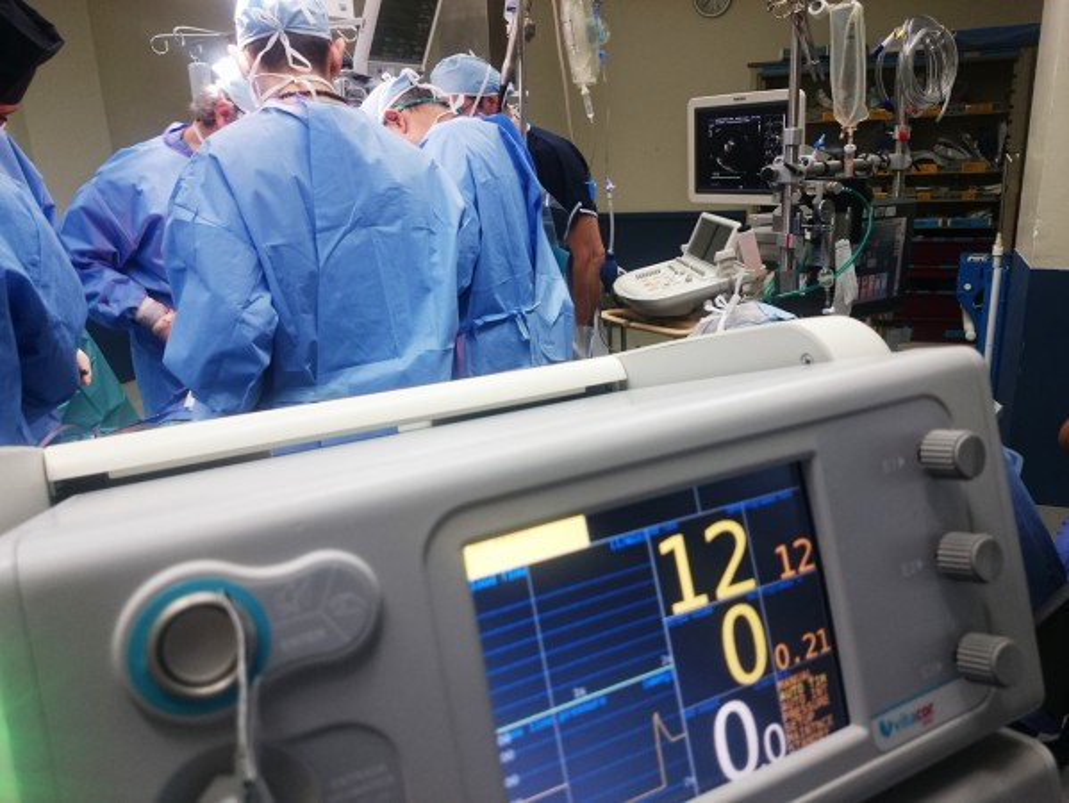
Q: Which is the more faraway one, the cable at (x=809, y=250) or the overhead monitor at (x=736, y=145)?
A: The overhead monitor, I'd say.
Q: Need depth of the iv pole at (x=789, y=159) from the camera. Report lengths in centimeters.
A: Approximately 347.1 centimeters.
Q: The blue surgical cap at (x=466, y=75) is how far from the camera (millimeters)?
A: Roughly 3754 millimeters from the viewpoint.
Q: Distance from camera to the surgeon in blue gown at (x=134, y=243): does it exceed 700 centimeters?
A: no
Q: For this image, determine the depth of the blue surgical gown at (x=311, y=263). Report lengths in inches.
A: Close to 100.6 inches.
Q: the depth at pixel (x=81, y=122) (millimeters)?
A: Somewhere near 5356 millimeters.
